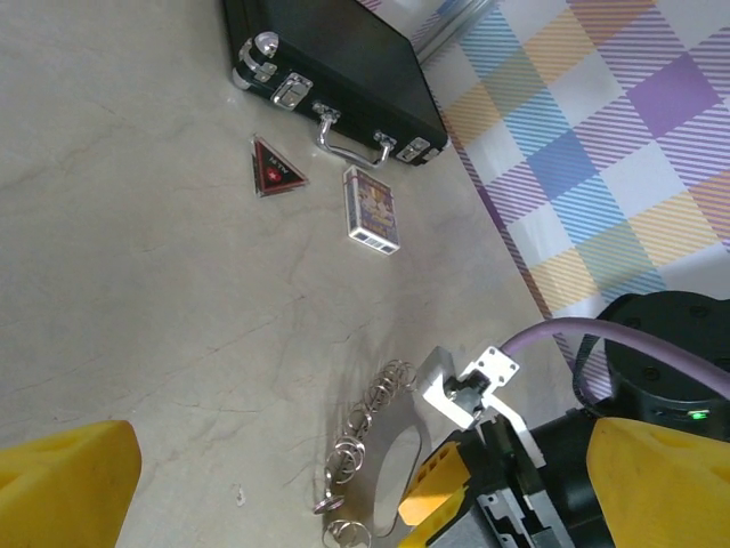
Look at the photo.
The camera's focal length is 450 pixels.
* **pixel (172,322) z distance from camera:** 28.6 centimeters
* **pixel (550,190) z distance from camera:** 77.7 centimeters
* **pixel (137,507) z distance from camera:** 22.9 centimeters
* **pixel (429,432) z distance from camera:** 40.7 centimeters
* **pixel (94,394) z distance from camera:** 23.8 centimeters
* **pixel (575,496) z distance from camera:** 23.7 centimeters
